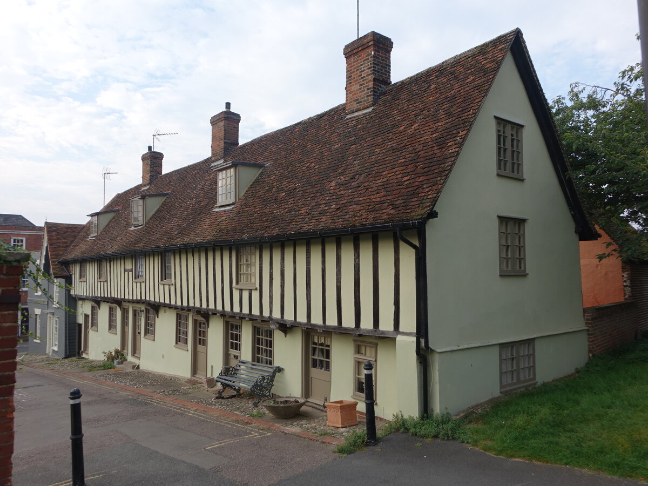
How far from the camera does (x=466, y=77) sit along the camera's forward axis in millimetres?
11039

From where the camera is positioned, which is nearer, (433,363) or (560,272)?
(433,363)

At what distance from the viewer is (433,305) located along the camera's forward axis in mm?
9023

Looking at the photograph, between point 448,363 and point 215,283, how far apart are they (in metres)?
7.60

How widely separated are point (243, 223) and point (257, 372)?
3915 millimetres

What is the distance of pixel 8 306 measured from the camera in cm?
371

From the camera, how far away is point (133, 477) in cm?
694

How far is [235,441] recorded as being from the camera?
8703 mm

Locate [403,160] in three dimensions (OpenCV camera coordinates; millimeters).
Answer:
(1649, -1716, 10367)

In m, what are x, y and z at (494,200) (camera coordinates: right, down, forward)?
(3.63, -0.90, 10.66)

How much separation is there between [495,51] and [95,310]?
22.0 m

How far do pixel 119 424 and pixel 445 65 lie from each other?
1106 cm

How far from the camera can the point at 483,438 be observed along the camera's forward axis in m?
7.89

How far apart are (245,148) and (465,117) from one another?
10.7 m

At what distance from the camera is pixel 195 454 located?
793cm

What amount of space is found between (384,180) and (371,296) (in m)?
2.42

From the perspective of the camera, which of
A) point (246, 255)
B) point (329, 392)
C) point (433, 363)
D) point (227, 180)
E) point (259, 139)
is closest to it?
point (433, 363)

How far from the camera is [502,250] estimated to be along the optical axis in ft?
35.6

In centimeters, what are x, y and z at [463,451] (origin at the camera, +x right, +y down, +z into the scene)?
(210, 314, 754)

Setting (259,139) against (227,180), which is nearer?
(227,180)

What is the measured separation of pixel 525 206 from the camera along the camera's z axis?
37.6ft

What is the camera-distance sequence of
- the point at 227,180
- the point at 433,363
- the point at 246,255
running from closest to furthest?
the point at 433,363 < the point at 246,255 < the point at 227,180

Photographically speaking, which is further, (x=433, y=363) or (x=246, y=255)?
(x=246, y=255)
